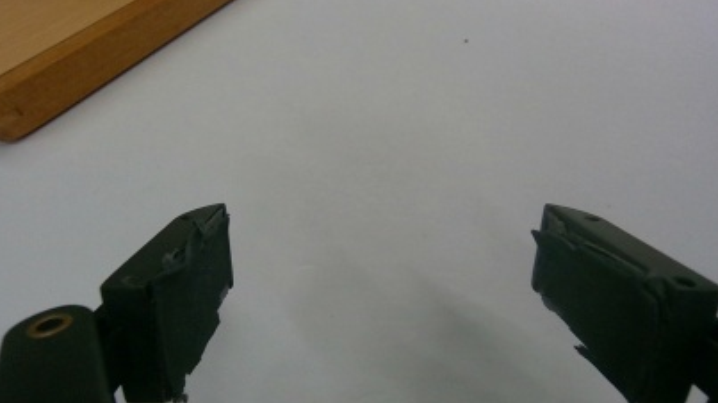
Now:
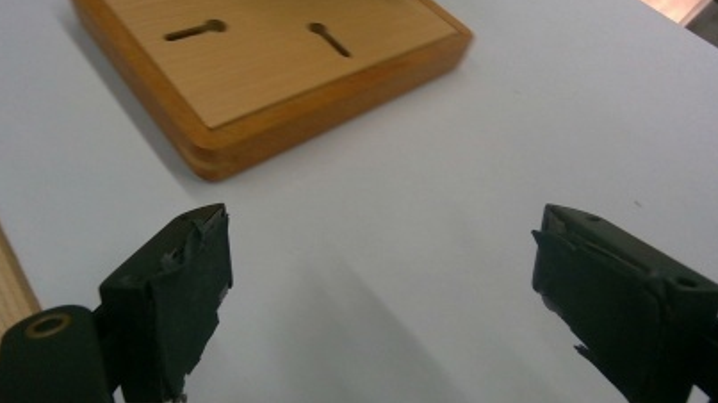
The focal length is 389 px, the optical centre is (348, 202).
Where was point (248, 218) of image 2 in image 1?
[51, 162]
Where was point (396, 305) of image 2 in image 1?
[200, 194]
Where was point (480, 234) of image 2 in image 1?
[289, 112]
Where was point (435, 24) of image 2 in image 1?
out of view
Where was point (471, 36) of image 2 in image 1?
out of view
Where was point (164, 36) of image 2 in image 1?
out of view
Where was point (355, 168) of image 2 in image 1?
[159, 91]
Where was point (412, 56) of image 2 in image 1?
out of view
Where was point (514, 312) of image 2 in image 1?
[323, 169]
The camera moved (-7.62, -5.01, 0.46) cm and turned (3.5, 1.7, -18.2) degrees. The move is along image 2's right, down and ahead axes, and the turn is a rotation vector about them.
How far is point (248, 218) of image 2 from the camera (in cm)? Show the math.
Match in image 1: (51, 162)
Lens distortion: small
Corrected for the turn = (51, 162) rotated by (-3.5, -1.7, 18.2) degrees = (60, 91)
Shift in x = 60 - 248 = -188 px
Pixels from centre = 60 - 348 = -288 px
Depth = (focal length × move right - pixels from centre × move ahead) / shift = (389 × (-7.62) - (-288) × 0.46) / (-188) = (-2964.18 - (-132.48)) / (-188) = -2831.7 / (-188) = 15.1 cm
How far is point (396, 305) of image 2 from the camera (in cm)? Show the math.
Match in image 1: (200, 194)
Lens distortion: small
Corrected for the turn = (200, 194) rotated by (-3.5, -1.7, 18.2) degrees = (194, 169)
Shift in x = 194 - 396 = -202 px
Pixels from centre = 194 - 348 = -154 px
Depth = (focal length × move right - pixels from centre × move ahead) / shift = (389 × (-7.62) - (-154) × 0.46) / (-202) = (-2964.18 - (-70.84)) / (-202) = -2893.34 / (-202) = 14.3 cm
